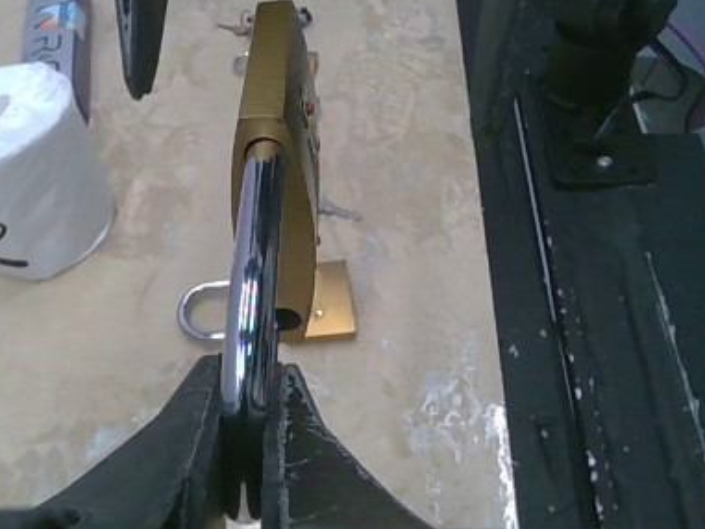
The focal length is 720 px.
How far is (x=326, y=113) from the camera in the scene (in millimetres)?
589

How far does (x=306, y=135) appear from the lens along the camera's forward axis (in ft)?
0.504

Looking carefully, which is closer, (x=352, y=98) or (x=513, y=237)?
(x=513, y=237)

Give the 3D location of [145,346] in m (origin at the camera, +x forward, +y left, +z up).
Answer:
(0.460, 0.135, -0.053)

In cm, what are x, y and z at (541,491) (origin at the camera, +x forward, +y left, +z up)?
(40.3, -10.2, -12.4)

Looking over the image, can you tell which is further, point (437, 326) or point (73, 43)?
point (73, 43)

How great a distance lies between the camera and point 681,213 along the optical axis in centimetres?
50.8

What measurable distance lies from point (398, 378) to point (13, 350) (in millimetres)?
252

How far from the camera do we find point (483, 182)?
542mm

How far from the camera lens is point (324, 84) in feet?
2.010

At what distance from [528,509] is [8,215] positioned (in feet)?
1.162

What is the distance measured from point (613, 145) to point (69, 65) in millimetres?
431

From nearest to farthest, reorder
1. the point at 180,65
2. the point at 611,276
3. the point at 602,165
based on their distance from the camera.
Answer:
1. the point at 611,276
2. the point at 602,165
3. the point at 180,65

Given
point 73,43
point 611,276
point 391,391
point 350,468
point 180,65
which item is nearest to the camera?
point 350,468

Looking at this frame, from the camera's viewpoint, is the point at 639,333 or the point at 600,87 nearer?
the point at 639,333

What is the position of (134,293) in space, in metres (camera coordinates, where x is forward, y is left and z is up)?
(0.485, 0.150, -0.020)

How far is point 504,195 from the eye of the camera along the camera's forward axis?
53.4 centimetres

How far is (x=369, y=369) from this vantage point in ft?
1.470

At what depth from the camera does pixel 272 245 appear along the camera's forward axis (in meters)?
0.128

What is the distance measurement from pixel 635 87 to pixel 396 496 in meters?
0.378

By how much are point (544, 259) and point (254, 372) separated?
1.346 ft

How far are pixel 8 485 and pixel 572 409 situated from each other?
33.2 centimetres

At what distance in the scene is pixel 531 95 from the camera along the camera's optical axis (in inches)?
23.03
